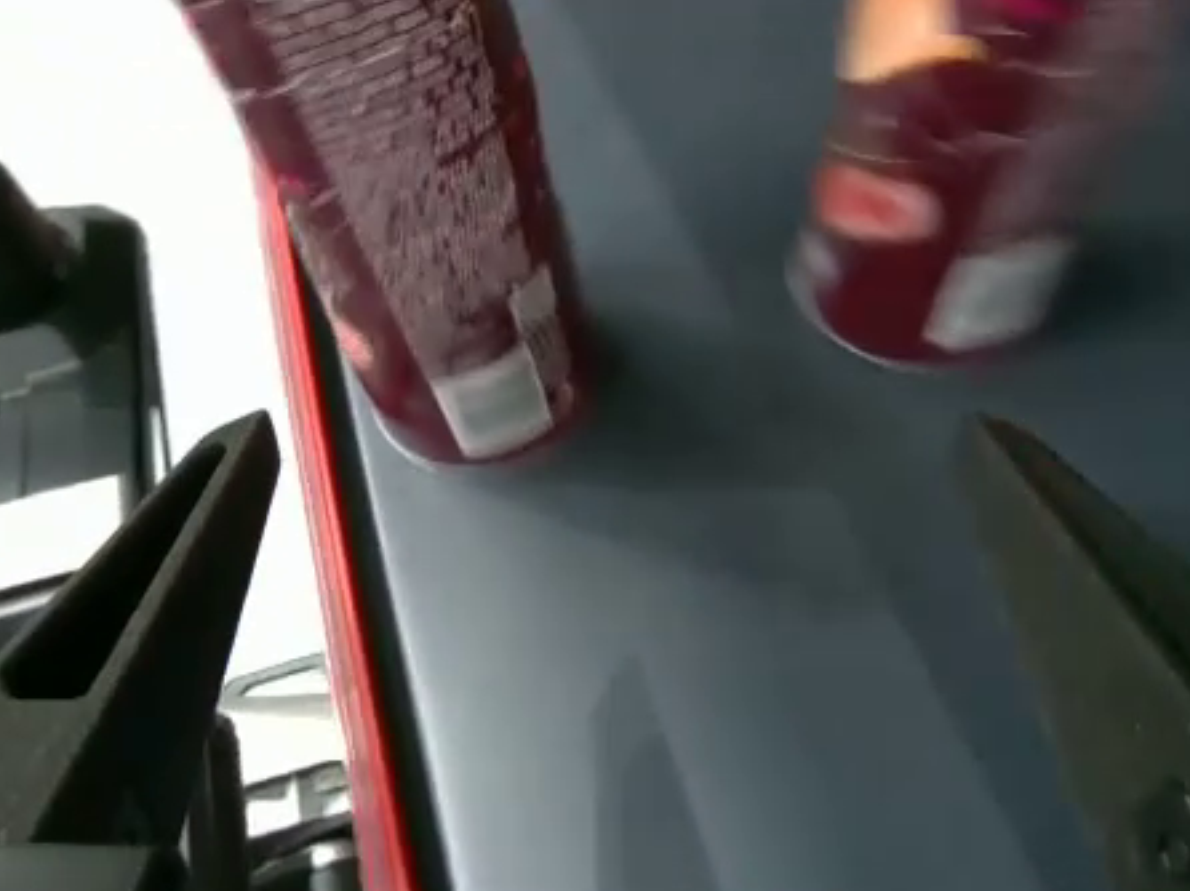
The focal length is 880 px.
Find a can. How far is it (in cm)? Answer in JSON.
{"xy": [374, 76], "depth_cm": 13.0}
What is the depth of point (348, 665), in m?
0.211
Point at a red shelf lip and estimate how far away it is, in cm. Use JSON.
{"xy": [388, 860], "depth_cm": 18.9}
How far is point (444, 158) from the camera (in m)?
0.146
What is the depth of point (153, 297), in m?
0.532
